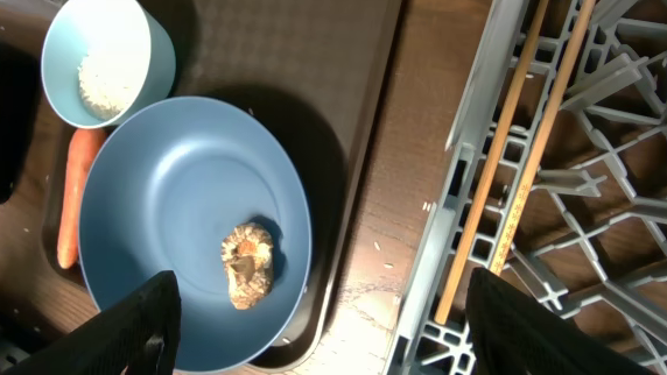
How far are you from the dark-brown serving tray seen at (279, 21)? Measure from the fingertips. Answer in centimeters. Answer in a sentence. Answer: That's about 26.8 cm.
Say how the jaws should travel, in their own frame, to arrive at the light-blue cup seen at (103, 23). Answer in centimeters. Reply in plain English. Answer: 20.3 cm left, 4.5 cm up and 28.7 cm forward in the gripper frame.
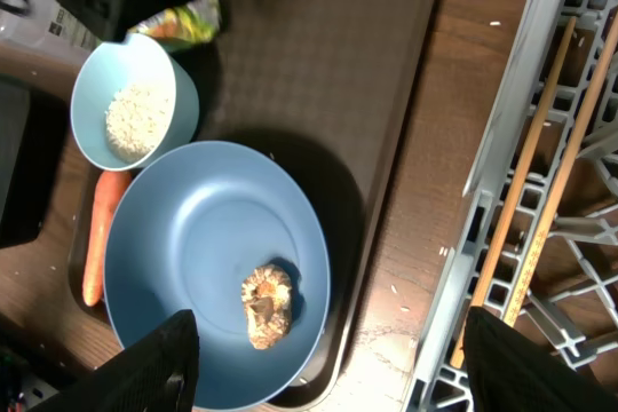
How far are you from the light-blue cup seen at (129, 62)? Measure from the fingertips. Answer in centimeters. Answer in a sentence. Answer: That's about 35.0 cm.
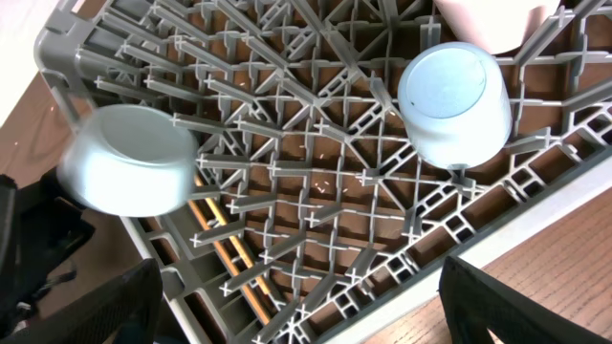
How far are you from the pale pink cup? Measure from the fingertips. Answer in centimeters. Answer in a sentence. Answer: That's about 22.8 cm.
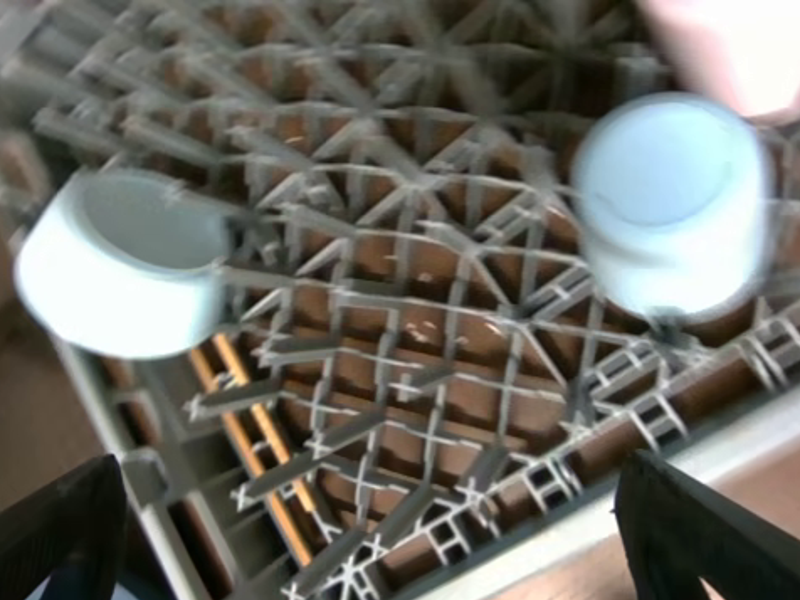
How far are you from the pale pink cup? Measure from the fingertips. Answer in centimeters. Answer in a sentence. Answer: That's about 22.9 cm.
